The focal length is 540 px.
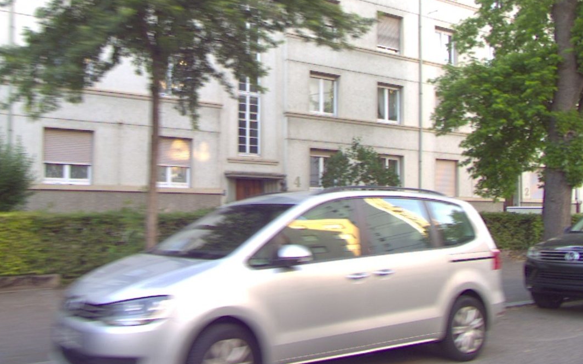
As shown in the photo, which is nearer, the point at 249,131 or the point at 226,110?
the point at 226,110

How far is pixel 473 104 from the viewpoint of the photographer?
1629 centimetres

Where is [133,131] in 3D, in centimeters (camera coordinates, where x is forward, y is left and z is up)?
(1744, 526, 162)

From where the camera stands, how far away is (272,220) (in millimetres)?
4503

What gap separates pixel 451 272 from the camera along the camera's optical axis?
5.72 metres

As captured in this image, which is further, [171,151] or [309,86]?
[309,86]

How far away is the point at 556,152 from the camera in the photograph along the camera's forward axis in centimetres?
1619

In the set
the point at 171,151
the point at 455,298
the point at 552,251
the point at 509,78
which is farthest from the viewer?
the point at 171,151

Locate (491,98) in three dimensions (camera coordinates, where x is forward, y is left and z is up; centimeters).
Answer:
(1603, -542, 222)

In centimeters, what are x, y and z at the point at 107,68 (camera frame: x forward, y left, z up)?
(906, 321, 190)

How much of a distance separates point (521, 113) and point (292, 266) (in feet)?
44.4

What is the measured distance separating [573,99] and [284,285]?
16.2 meters

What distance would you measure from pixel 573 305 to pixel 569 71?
8527 millimetres

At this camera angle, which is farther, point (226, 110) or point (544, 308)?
point (226, 110)

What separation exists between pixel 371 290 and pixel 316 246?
0.70 meters

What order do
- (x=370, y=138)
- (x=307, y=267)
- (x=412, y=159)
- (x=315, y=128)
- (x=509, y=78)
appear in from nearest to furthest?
1. (x=307, y=267)
2. (x=509, y=78)
3. (x=315, y=128)
4. (x=370, y=138)
5. (x=412, y=159)

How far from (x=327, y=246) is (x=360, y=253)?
0.33 metres

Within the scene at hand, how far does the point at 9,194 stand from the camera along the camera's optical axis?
433 inches

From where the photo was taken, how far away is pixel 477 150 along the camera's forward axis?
1871cm

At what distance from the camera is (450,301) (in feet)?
18.9

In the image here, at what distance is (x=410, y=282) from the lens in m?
5.31

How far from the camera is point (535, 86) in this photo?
16.0 m

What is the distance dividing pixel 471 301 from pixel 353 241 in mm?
1680
